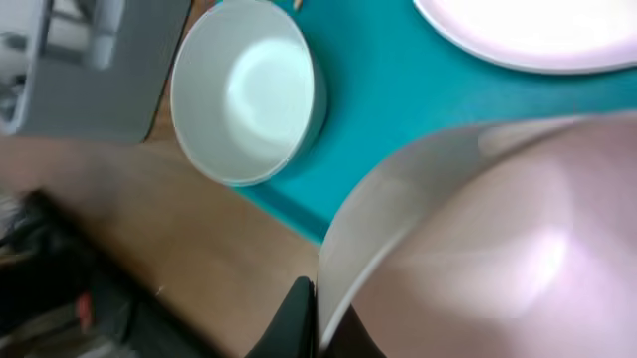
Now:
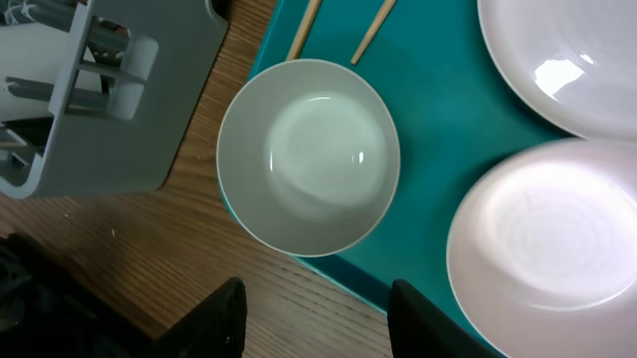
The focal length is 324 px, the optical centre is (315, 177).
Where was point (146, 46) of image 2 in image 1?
[114, 1]
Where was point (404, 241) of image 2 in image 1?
[344, 177]
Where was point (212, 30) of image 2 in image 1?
out of view
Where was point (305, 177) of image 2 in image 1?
[257, 120]
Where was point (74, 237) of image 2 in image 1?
[80, 189]
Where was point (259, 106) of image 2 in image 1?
[212, 53]
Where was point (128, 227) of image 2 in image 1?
[121, 178]
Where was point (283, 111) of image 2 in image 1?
[237, 59]
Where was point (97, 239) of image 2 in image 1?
[97, 190]
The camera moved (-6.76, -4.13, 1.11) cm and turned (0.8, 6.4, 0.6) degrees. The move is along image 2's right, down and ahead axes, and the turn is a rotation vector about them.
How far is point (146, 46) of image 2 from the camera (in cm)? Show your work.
Same point in image 1: (114, 1)
Lens distortion: small
Corrected for the turn = (114, 1) rotated by (-0.8, -6.4, -0.6) degrees = (60, -5)
Parallax in x = 60 - 146 = -86 px
Pixels from centre = 60 - 315 = -255 px
Depth = (focal length × move right - pixels from centre × move ahead) / parallax = (324 × (-6.76) - (-255) × 1.11) / (-86) = (-2190.24 - (-283.05)) / (-86) = -1907.19 / (-86) = 22.2 cm
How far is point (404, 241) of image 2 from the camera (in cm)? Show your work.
Same point in image 1: (344, 177)
Lens distortion: small
Corrected for the turn = (344, 177) rotated by (-0.8, -6.4, -0.6) degrees = (308, 181)
Parallax in x = 308 - 404 = -96 px
Pixels from centre = 308 - 315 = -7 px
Depth = (focal length × move right - pixels from centre × move ahead) / parallax = (324 × (-6.76) - (-7) × 1.11) / (-96) = (-2190.24 - (-7.77)) / (-96) = -2182.47 / (-96) = 22.7 cm
